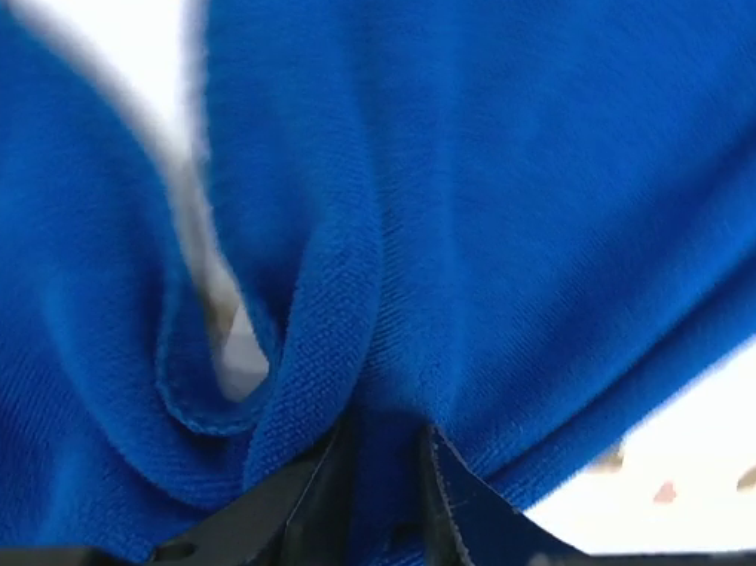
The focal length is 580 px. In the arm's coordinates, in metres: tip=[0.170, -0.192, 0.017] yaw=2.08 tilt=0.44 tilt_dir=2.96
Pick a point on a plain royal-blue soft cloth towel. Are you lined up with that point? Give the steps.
Plain royal-blue soft cloth towel: pixel (510, 201)
Where the gripper would land: (383, 431)
Error right in the image ~ 0.033 m
Error up in the image ~ 0.056 m
Image right, in the arm's axes = (cos(yaw), sin(yaw)) = (cos(2.08), sin(2.08)) = (-0.487, 0.873)
Image up, in the arm's axes = (-sin(yaw), cos(yaw)) = (-0.873, -0.487)
Move = error right * image right + error up * image up = 0.033 * (-0.487, 0.873) + 0.056 * (-0.873, -0.487) = (-0.065, 0.002) m
Goal = tip + move = (0.170, -0.192) + (-0.065, 0.002) = (0.105, -0.190) m
Distance to move = sqrt((-0.065)**2 + 0.002**2) = 0.065 m
Lined up (within 0.02 m)? 0.065 >= 0.02, so no
